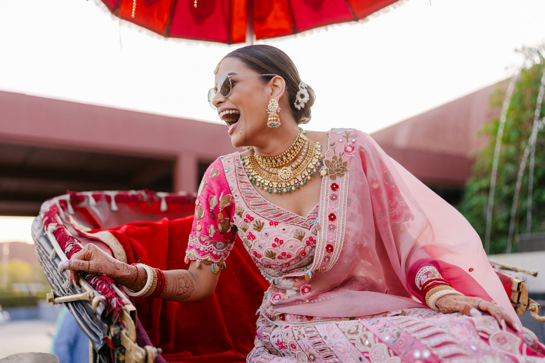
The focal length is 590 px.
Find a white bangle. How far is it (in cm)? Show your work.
Pixel: (439, 295)
Opposite edges: (428, 304), (455, 290)
Span in pixels = sqrt((455 - 428)**2 + (304 - 290)**2) = 30 px
Physical span ~ 5.7 cm
Distance = focal length * physical span / span in pixels = 590 * 5.7 / 30 = 112.1 cm
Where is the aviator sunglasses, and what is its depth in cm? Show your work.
Pixel: (226, 86)
Opposite edges: (208, 95), (277, 74)
Span in pixels = sqrt((277 - 208)**2 + (95 - 74)**2) = 72 px
Physical span ~ 16.0 cm
Distance = focal length * physical span / span in pixels = 590 * 16.0 / 72 = 131.1 cm
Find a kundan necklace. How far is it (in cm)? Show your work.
Pixel: (283, 172)
Opposite edges: (249, 179), (321, 153)
Span in pixels = sqrt((321 - 249)**2 + (179 - 153)**2) = 77 px
Physical span ~ 17.5 cm
Distance = focal length * physical span / span in pixels = 590 * 17.5 / 77 = 134.1 cm
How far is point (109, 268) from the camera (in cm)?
115.4
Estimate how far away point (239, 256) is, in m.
1.694
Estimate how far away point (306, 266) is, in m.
1.294
